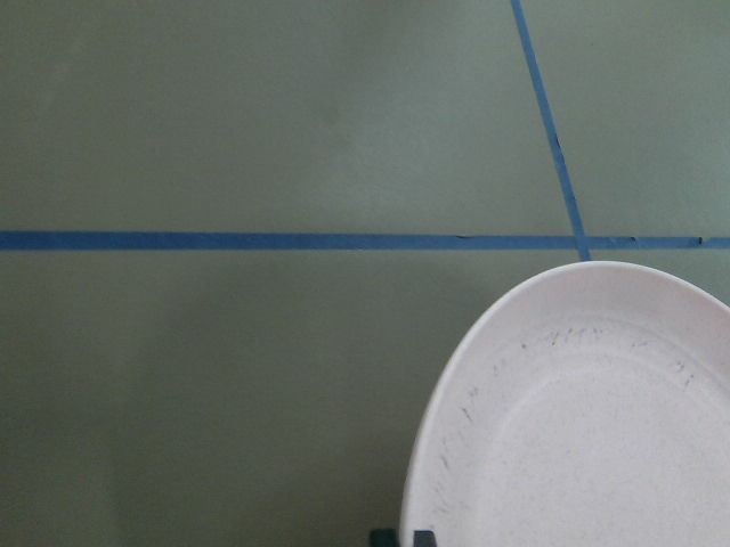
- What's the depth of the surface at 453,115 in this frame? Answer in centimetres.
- ~36.6 centimetres
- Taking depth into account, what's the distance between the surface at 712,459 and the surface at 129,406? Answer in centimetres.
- ~27.2 centimetres
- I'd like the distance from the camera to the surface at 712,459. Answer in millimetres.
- ~248 millimetres
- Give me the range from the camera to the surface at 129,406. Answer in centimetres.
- ~24.2 centimetres
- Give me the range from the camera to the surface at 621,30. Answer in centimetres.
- ~46.8 centimetres
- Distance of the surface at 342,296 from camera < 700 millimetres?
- Yes
